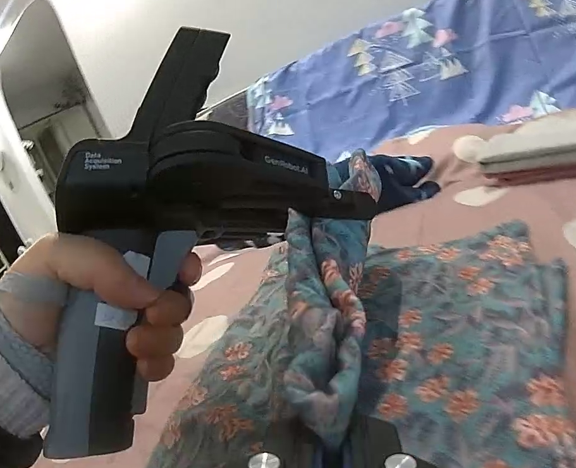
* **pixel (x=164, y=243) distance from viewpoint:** 15.6 centimetres
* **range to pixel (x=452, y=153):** 65.3 centimetres
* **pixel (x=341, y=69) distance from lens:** 118.2 centimetres
